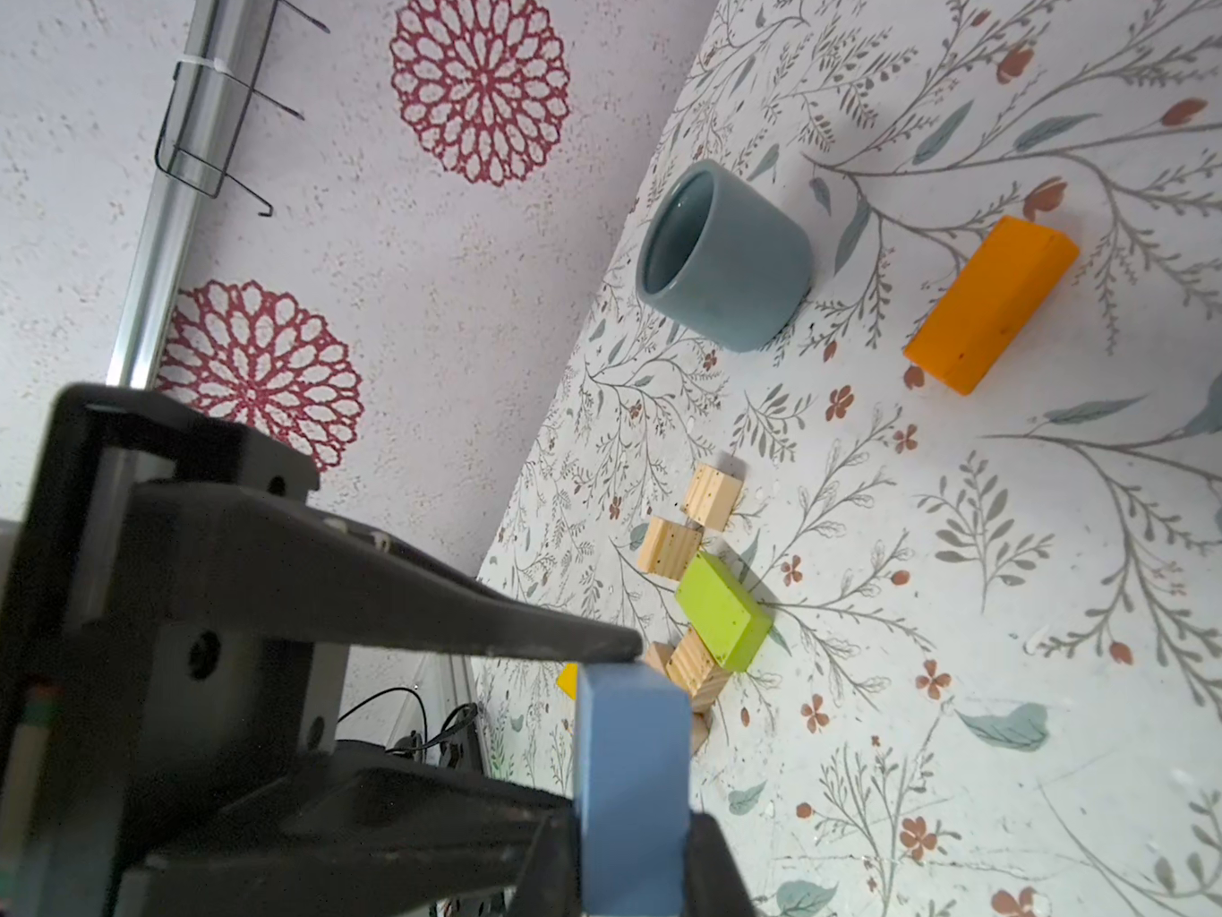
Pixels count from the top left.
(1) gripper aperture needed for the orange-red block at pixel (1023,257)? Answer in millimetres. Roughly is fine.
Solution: 30 mm
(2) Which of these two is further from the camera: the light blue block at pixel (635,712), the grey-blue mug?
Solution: the grey-blue mug
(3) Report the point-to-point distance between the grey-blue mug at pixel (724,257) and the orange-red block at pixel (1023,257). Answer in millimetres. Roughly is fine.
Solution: 134 mm
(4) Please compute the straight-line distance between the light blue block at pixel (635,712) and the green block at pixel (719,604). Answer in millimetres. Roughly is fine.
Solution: 223 mm
